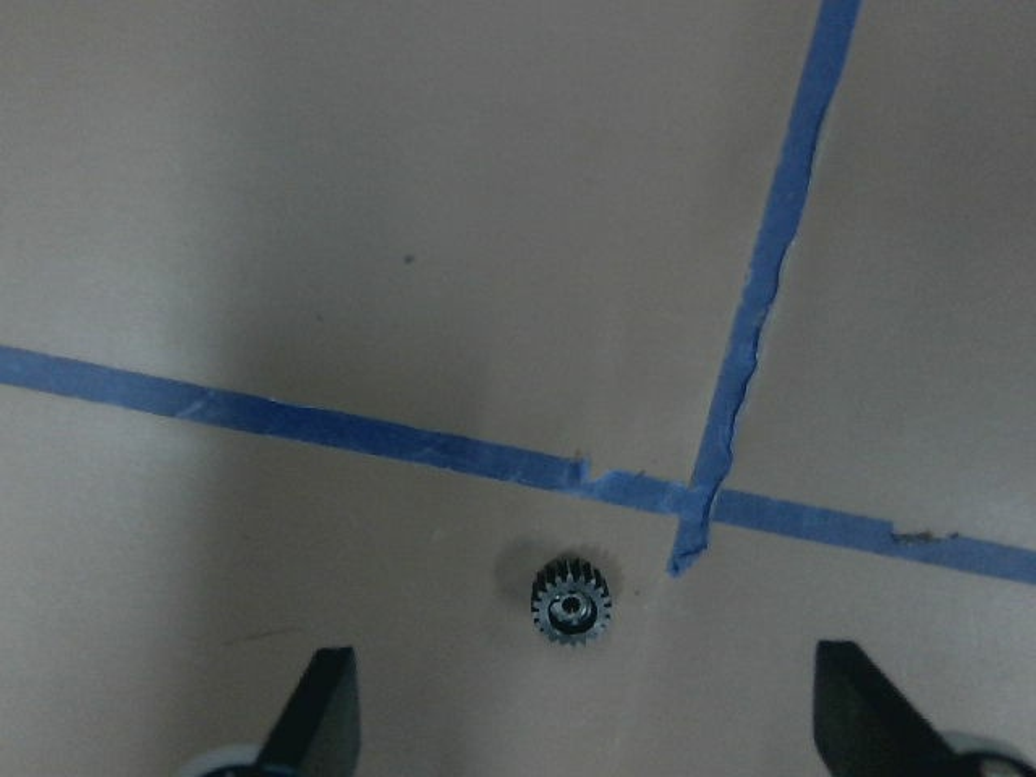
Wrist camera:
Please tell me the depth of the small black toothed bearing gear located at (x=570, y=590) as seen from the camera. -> 20.2 centimeters
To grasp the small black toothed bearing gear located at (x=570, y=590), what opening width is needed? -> 2.2 centimeters
